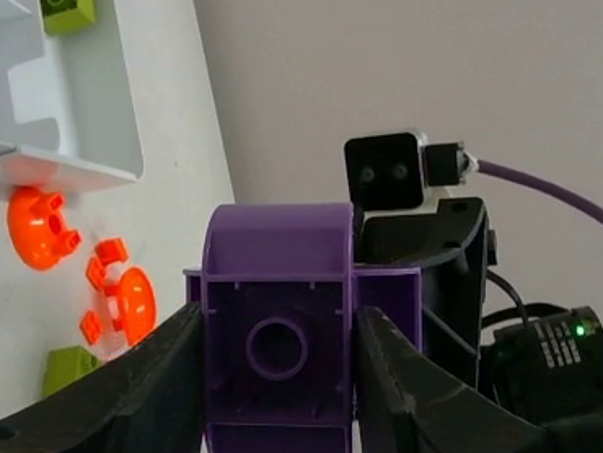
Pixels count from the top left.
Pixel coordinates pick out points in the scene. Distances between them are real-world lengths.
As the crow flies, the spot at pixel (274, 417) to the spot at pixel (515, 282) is 692 millimetres.
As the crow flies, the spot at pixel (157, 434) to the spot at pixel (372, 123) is 723 millimetres.
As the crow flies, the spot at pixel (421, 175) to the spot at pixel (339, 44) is 500 millimetres.
